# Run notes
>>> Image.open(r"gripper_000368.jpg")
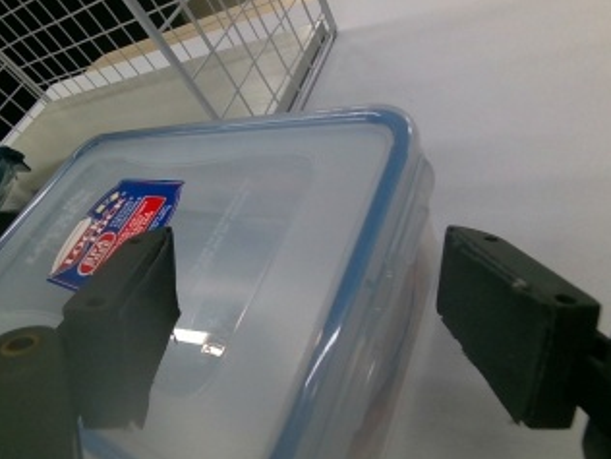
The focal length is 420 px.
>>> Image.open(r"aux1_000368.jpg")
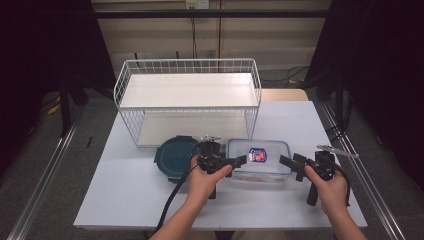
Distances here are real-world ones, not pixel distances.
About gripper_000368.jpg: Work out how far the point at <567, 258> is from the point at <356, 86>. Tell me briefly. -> Roughly 16 centimetres in a straight line.
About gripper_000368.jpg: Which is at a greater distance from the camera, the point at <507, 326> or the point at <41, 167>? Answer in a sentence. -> The point at <41, 167> is the farther one.
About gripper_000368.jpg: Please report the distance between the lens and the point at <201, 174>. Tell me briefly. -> Depth: 16 centimetres.
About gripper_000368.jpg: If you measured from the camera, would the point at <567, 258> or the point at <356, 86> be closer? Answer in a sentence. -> The point at <567, 258> sits closer.
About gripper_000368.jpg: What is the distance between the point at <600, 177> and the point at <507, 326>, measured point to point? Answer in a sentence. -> The distance is about 12 centimetres.
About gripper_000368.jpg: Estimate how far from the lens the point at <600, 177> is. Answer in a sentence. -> It's about 16 centimetres away.
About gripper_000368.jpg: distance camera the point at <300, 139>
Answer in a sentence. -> The camera is 15 centimetres from the point at <300, 139>.
